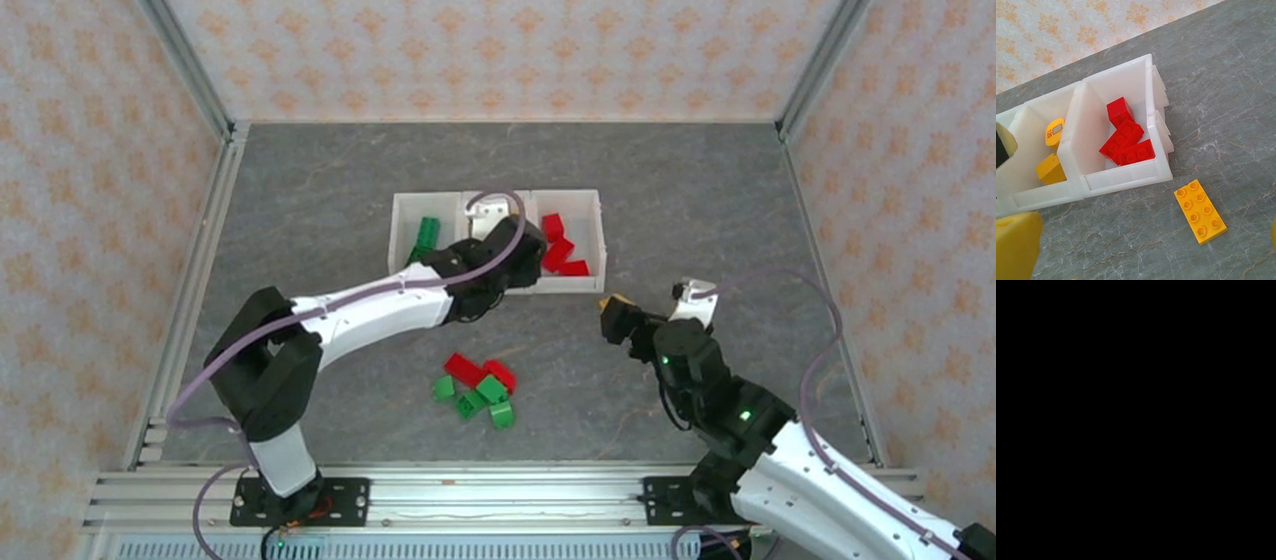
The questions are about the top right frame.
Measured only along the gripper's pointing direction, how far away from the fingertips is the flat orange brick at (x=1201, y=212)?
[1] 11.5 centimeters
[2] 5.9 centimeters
1
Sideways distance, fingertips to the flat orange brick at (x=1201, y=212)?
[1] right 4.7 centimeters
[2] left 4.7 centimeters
1
